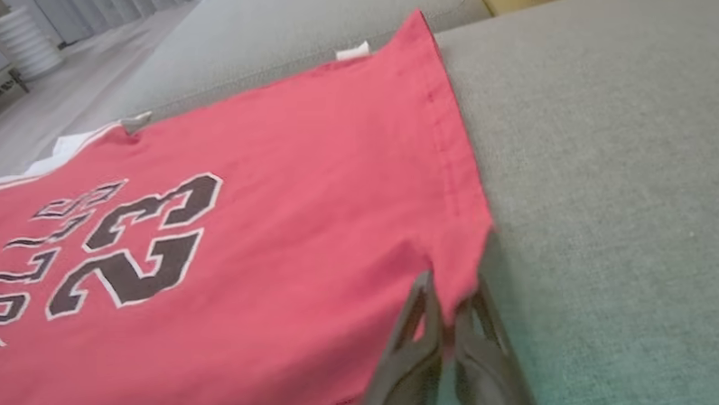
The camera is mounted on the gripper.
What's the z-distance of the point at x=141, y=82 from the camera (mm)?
Maybe 694 millimetres.
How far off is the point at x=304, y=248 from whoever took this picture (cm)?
The point at x=304, y=248 sits about 19.4 centimetres away.
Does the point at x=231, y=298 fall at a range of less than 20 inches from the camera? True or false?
true
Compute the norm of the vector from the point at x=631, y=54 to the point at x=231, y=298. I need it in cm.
Around 24.6 centimetres, point to point.
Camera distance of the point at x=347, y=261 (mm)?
The depth is 176 millimetres.
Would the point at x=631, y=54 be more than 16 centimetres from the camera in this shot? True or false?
true
